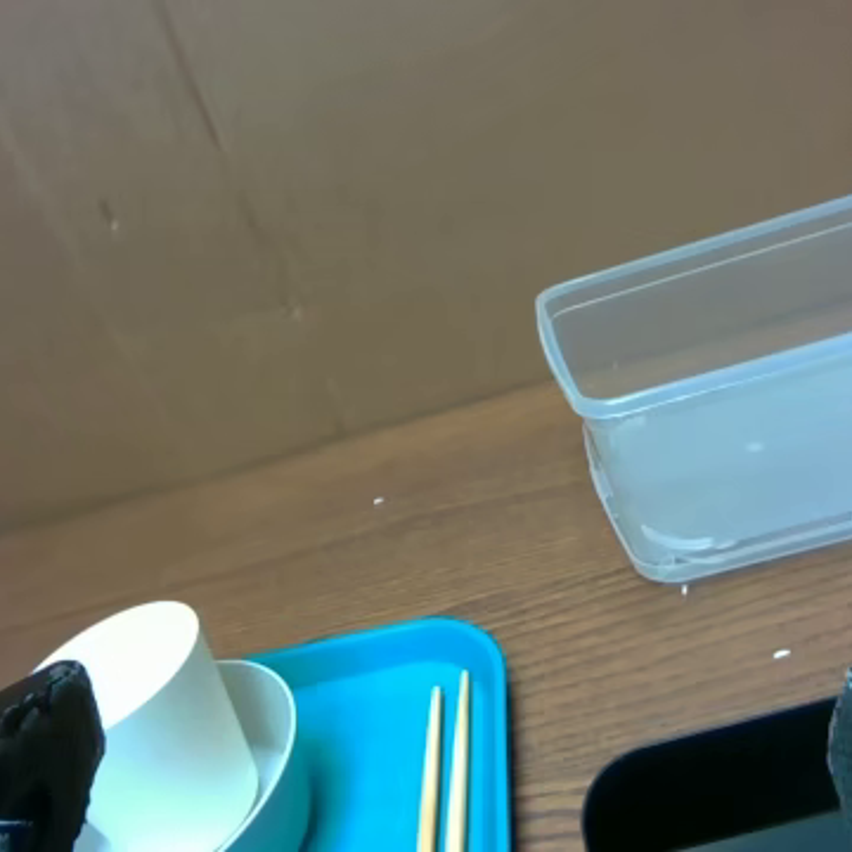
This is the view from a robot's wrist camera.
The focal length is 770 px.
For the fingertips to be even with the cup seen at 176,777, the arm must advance 12.8 centimetres.
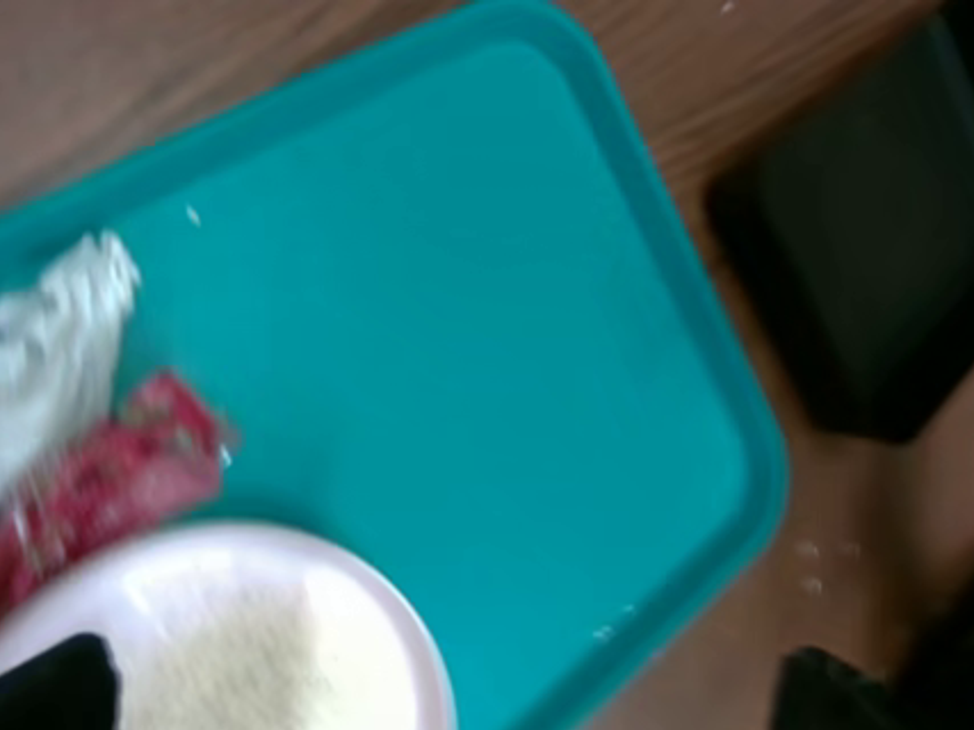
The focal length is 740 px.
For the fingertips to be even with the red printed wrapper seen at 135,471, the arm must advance 14.7 centimetres.
